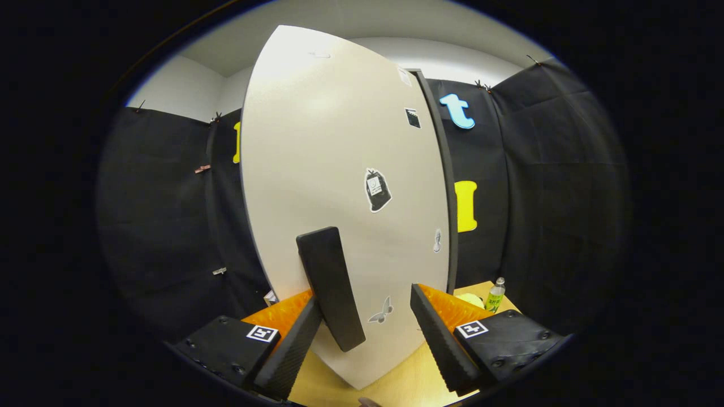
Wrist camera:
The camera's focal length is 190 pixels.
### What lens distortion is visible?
Strong fisheye curvature with black edges

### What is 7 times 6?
42

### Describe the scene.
A wide fisheye view shows a gripper with black and orange fingers in front of a large pale panel with several stickers and a black bar-shaped piece on it. Dark curtains hang behind it, with a blue letter t and yellow shapes on them. A light wooden surface and a small bottle are visible below.

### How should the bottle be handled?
Grip gently around its body, keeping it upright

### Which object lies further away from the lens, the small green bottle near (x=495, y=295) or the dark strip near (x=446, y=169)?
small green bottle

